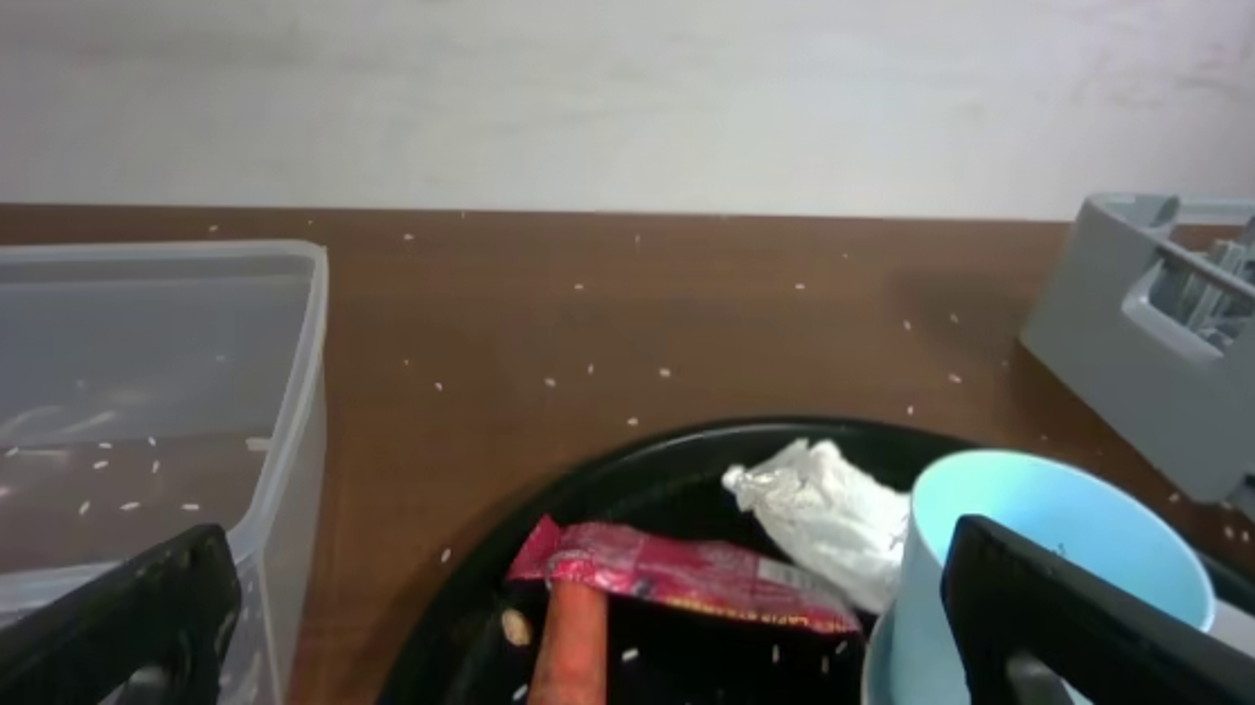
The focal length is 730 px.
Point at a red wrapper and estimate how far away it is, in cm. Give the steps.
Pixel: (701, 577)
Endpoints: (525, 543), (848, 604)
Span in pixels = sqrt((848 - 525)^2 + (604 - 543)^2) = 329 px
Real span ≈ 12.1 cm
Depth = focal length * real span / span in pixels = 730 * 12.1 / 329 = 26.8 cm
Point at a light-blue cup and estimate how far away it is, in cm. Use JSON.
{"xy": [1024, 489], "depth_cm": 23.5}
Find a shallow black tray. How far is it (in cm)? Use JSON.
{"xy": [652, 489], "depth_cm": 33.7}
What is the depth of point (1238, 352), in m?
0.347
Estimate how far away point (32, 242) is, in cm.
52.7
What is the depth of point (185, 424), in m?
0.356
